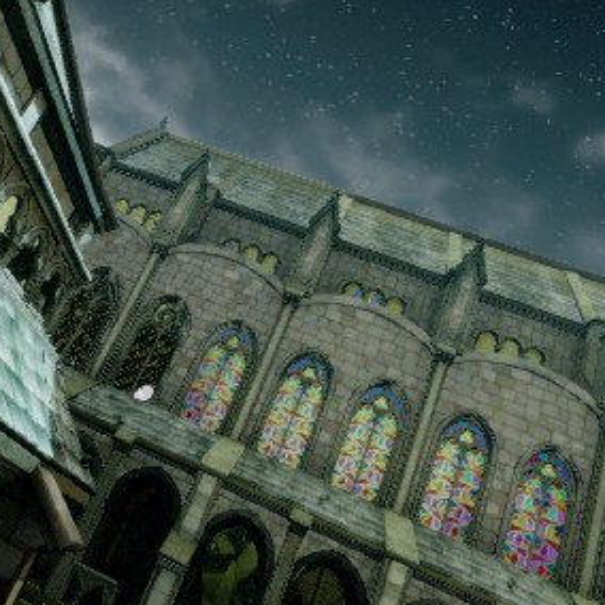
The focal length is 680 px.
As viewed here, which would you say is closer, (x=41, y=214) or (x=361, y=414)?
(x=41, y=214)

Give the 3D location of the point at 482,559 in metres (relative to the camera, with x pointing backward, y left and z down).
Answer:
(-24.07, -5.48, 8.16)

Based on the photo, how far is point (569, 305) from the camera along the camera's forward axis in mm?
34557

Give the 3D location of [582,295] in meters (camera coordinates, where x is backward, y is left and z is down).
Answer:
(-35.62, -12.90, -0.54)

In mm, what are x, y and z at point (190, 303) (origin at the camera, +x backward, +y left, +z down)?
(-27378, 4681, -8)

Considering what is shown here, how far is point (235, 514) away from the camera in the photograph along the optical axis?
2179 cm

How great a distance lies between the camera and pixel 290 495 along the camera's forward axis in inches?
892

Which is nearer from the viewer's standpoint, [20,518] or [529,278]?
[20,518]

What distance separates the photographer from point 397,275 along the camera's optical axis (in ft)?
107

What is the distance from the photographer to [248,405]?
25.5 m

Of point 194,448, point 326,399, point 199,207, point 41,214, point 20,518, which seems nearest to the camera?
point 20,518

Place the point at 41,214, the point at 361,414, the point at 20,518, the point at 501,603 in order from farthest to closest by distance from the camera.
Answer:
1. the point at 361,414
2. the point at 501,603
3. the point at 41,214
4. the point at 20,518

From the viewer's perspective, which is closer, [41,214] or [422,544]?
[41,214]

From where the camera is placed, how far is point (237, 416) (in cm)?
2546

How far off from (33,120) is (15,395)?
5978mm

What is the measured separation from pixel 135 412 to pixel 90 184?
12465mm

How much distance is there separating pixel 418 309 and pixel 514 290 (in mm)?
5179

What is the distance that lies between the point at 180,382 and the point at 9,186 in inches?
787

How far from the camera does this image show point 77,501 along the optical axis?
9047 mm

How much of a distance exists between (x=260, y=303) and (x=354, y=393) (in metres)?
4.98

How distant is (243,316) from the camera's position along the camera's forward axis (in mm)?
27392

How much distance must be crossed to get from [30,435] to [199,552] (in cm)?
1839

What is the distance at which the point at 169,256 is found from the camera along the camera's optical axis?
28.1 m
